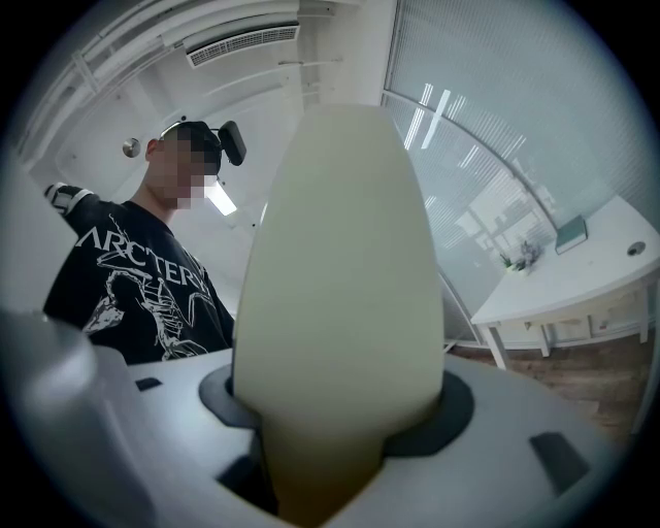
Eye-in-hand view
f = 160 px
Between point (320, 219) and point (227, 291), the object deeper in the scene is point (227, 291).
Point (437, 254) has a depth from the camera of 1376 millimeters.
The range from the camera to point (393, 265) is 62 millimeters.
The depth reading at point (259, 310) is 57 millimeters.
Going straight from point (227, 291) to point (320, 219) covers 4503 millimeters.
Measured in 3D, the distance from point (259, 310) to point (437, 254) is 1718 millimeters.
